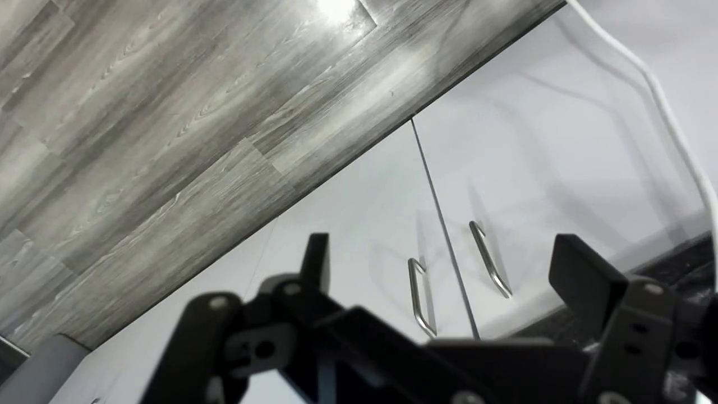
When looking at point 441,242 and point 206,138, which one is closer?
point 441,242

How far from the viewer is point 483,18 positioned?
834 mm

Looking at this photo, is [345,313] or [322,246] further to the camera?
[322,246]

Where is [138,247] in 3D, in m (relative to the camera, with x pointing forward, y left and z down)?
(1.086, 0.591, 0.116)

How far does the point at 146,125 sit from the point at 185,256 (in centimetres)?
35.9

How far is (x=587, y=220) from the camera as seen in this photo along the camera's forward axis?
38.7cm

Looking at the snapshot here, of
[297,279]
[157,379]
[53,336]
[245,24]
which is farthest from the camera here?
[53,336]

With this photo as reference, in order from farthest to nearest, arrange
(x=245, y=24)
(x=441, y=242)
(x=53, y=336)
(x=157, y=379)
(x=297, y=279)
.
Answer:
(x=53, y=336), (x=245, y=24), (x=441, y=242), (x=297, y=279), (x=157, y=379)

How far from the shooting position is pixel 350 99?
0.907 metres

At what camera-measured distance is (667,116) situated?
1.355 ft

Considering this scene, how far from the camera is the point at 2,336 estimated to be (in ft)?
4.070

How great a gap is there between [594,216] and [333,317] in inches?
14.40

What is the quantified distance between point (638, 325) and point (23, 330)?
63.21 inches

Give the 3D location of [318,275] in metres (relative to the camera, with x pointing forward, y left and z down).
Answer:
(0.127, 0.014, 0.022)

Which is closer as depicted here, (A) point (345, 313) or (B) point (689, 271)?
(A) point (345, 313)

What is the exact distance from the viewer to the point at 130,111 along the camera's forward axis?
91.8 centimetres

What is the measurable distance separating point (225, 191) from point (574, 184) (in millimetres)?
802

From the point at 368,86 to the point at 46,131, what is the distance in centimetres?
74.1

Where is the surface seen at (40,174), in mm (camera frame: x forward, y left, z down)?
(992, 775, -70)

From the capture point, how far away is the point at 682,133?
389 mm

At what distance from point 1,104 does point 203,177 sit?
1.495ft

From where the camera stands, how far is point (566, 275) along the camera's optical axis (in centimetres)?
14.8

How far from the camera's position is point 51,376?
3.928ft
